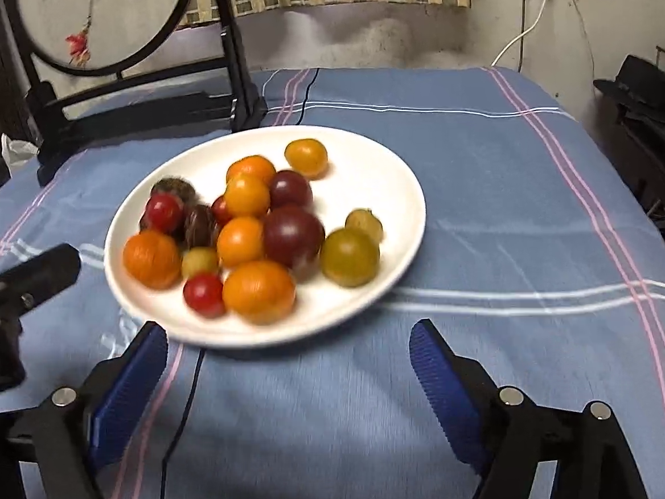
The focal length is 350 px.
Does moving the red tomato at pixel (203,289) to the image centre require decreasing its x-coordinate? no
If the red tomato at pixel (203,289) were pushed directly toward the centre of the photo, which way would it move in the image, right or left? right
